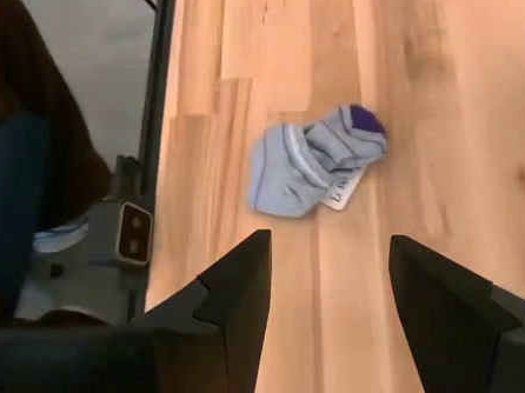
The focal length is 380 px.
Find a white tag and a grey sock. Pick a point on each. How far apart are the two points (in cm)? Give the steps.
White tag: pixel (344, 186), depth ≈ 32.0 cm
Grey sock: pixel (288, 187), depth ≈ 29.5 cm
Difference across the image ≈ 4.6 cm
Depth difference = 32.0 − 29.5 = 2.5 cm
Distance = √(difference across the image² + depth difference²) = √(4.6² + 2.5²) = 5.2 cm
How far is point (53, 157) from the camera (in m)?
0.71
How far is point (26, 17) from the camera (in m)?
0.65
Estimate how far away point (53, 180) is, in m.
0.73
